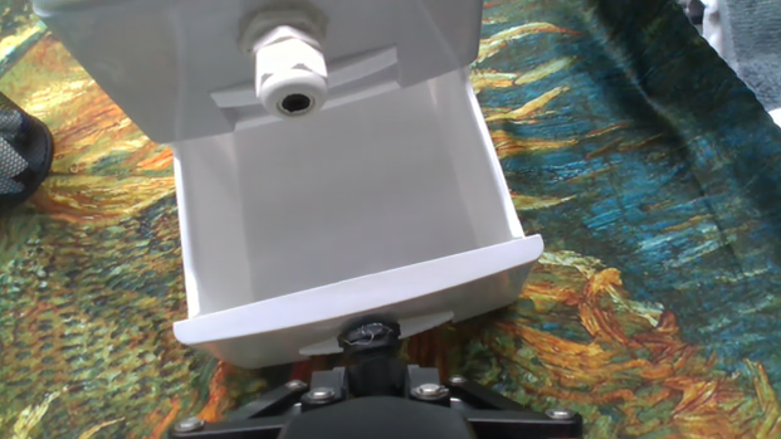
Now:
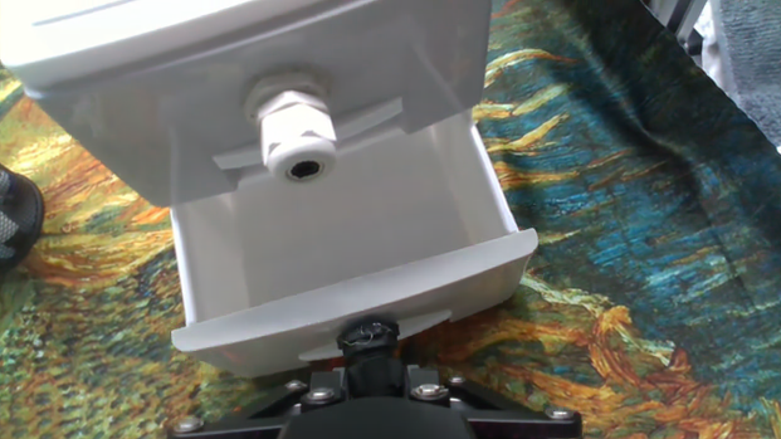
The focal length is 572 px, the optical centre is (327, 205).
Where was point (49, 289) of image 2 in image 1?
[54, 225]
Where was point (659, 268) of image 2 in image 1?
[652, 234]
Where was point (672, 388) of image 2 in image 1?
[659, 347]
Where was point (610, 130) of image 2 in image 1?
[610, 102]
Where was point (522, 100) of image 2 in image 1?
[525, 70]
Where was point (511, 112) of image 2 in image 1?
[513, 81]
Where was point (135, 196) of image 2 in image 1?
[141, 143]
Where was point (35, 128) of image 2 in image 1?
[49, 73]
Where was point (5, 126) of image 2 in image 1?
[20, 69]
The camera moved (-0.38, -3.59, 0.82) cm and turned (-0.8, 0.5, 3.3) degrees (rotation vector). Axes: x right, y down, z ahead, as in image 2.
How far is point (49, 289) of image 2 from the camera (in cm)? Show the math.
Same point in image 1: (54, 225)
Lens distortion: too large to triangulate
Depth: about 37.8 cm
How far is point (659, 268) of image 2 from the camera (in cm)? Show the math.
Same point in image 1: (652, 234)
Lens distortion: too large to triangulate
Depth: about 32.4 cm
